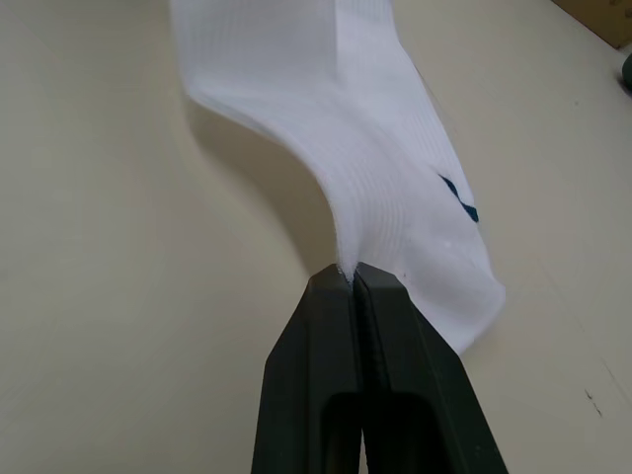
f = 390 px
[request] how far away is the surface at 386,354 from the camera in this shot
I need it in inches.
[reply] 2.4in
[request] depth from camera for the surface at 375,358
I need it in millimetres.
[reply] 63mm
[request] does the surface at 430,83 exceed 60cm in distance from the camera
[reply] no
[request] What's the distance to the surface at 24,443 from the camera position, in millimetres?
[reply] 89mm
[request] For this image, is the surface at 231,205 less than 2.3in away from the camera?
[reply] no
